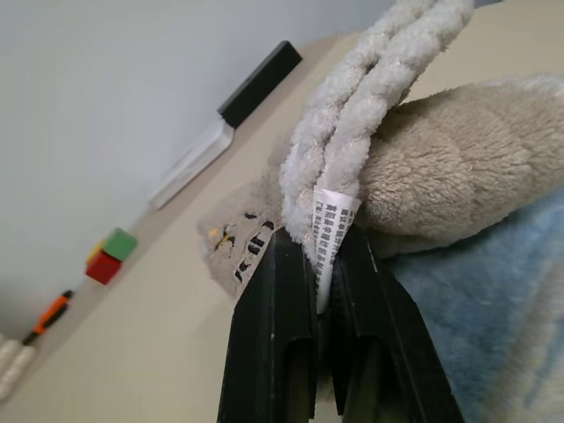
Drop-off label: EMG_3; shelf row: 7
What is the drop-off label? EMG_3
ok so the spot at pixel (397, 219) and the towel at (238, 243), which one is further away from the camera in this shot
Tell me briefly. Looks like the towel at (238, 243).
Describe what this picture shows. A dark gripper is holding a white, rope-like loop of fuzzy fabric with a small white tag on it, next to beige and blue fluffy cloth. Behind it, on a pale surface, are a black and white elongated object, small red, green and yellow blocks, and a blurry orange and black item. The view is tilted, with a plain grey area at the upper left.
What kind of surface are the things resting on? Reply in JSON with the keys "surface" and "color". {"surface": "flat tabletop", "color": "pale cream"}
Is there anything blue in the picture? Yes, there is a blue fluffy cloth.
